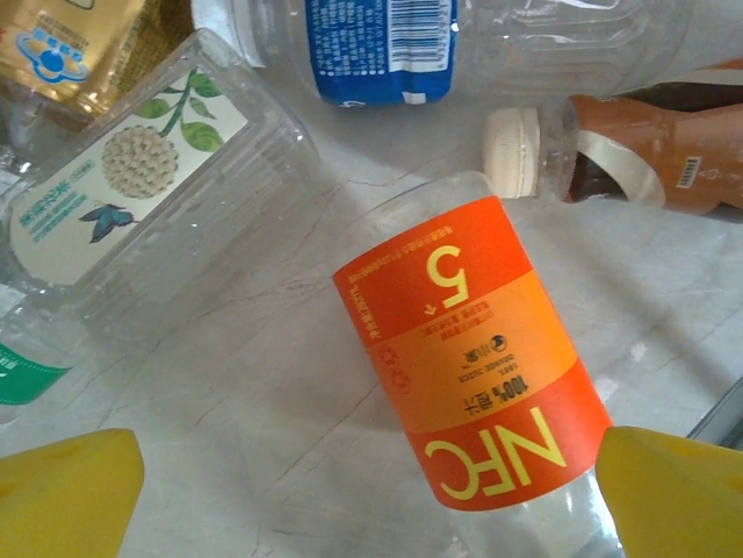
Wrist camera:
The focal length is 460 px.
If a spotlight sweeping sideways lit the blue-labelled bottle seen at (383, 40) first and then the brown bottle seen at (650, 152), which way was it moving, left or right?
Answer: right
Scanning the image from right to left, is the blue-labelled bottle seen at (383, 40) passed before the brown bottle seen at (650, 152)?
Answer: no
